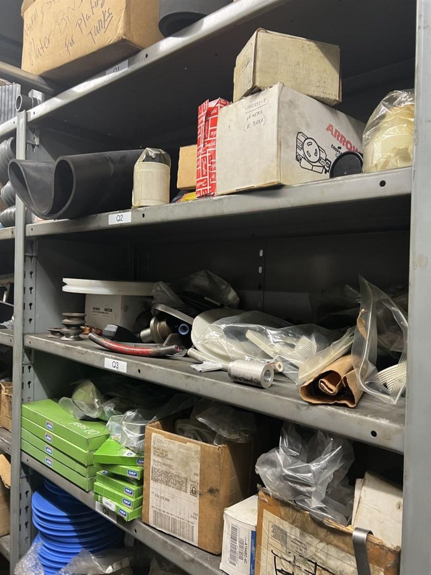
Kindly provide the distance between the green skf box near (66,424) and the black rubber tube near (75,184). ~0.72 m.
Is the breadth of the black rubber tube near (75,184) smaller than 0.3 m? Yes.
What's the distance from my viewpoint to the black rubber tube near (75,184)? ~1.56 m.
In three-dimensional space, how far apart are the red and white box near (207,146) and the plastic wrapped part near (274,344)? ~0.48 m.
